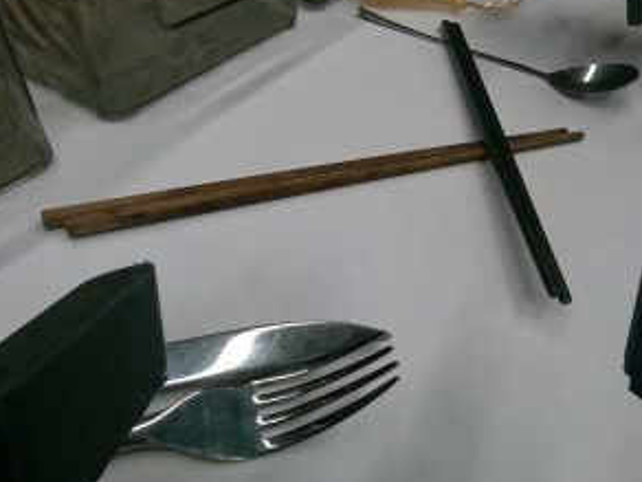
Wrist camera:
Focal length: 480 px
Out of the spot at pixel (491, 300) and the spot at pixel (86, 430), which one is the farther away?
the spot at pixel (491, 300)
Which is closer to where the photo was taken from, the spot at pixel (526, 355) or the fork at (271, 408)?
the fork at (271, 408)
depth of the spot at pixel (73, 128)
22.1 cm
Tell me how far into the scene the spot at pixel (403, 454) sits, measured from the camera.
13.6 cm
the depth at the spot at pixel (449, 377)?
15.4 cm
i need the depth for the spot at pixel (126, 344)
7.3 cm
